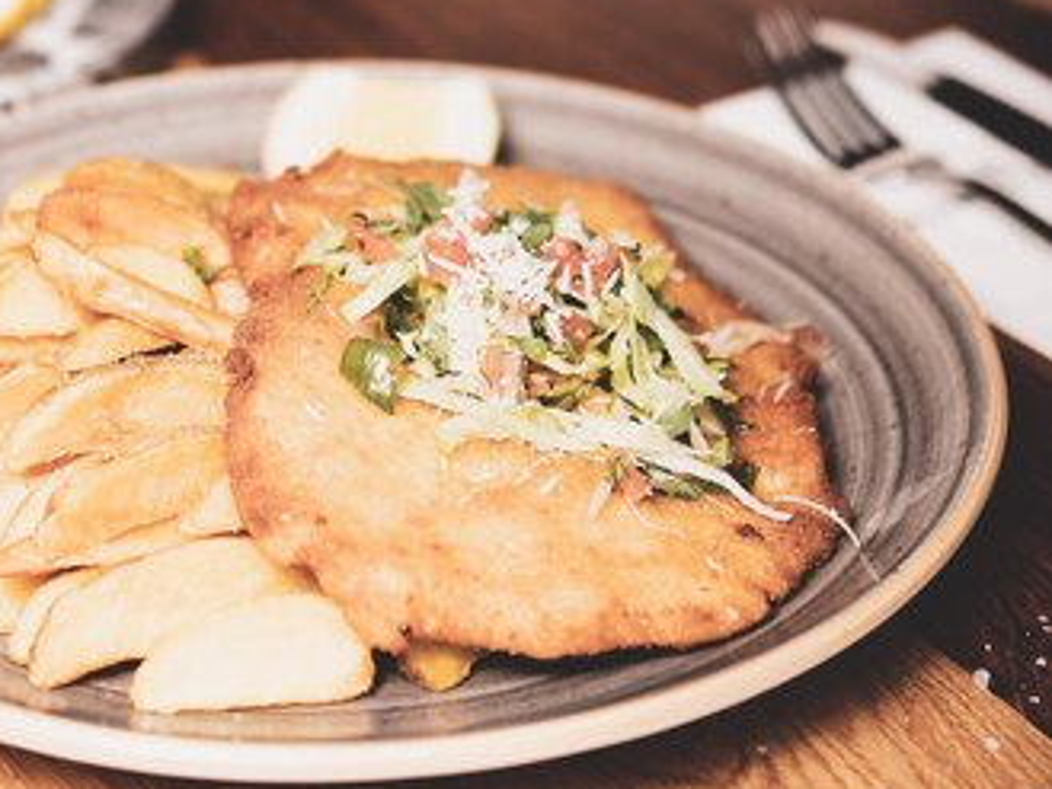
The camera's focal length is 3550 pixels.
The distance between the lens and the breaded schnitzel @ 516,368 is 71.4 cm.
The width of the breaded schnitzel @ 516,368 is 13.2 cm.
The segment joining the breaded schnitzel @ 516,368 and the green salad garnish @ 535,333 has a length of 1.8 cm.
